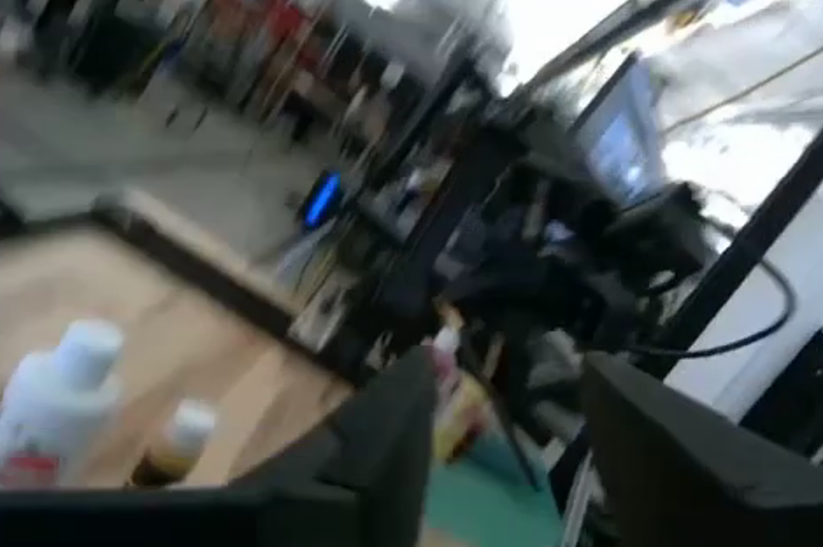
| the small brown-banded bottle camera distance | 371mm |
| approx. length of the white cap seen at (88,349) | 36mm |
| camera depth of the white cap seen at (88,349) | 264mm |
